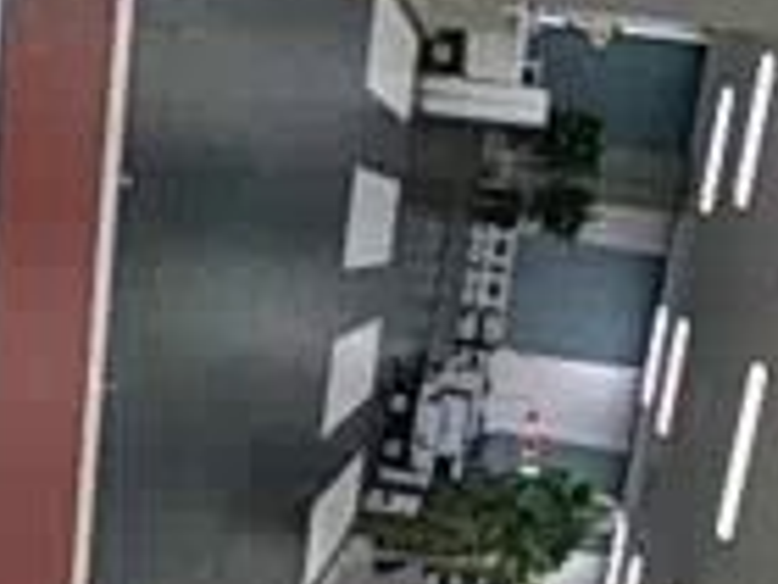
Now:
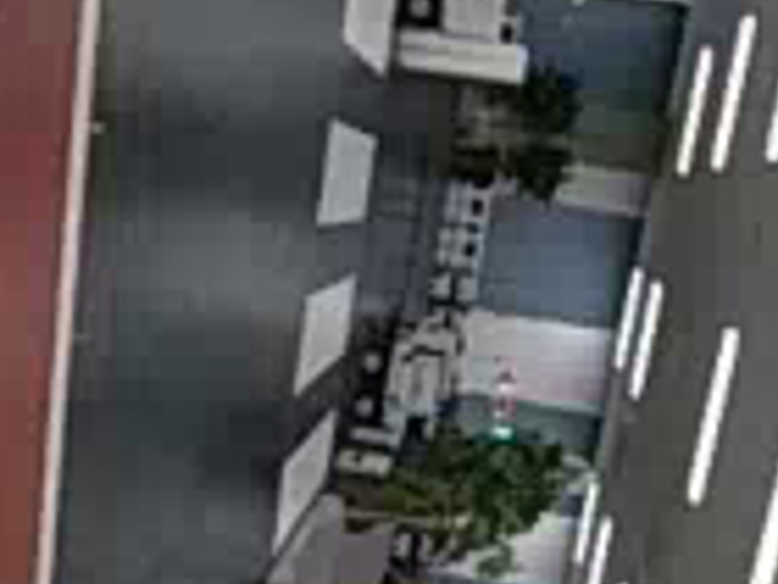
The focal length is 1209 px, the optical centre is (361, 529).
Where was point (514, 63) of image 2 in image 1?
[536, 107]
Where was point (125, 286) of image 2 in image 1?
[154, 334]
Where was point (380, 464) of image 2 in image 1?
[409, 504]
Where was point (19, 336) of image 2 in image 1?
[51, 385]
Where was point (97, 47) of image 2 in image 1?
[126, 102]
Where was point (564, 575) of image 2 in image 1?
out of view
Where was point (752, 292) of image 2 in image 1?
out of view
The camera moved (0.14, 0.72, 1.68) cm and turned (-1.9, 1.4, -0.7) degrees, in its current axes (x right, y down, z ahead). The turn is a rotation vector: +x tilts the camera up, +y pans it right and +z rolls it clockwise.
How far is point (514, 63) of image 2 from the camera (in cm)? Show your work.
Match in image 1: (536, 107)
Lens distortion: small
With the camera's turn undone = (536, 107) rotated by (1.9, -1.4, 0.7) degrees = (513, 65)
Disparity in y = 65 - 63 = 2 px, too small to triangulate
Depth by eye: about 842.6 cm
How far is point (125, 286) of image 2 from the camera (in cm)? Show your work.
Match in image 1: (154, 334)
Lens distortion: small
With the camera's turn undone = (154, 334) rotated by (1.9, -1.4, 0.7) degrees = (125, 289)
Disparity in y = 289 - 286 = 3 px, too small to triangulate
Depth by eye: about 353.1 cm
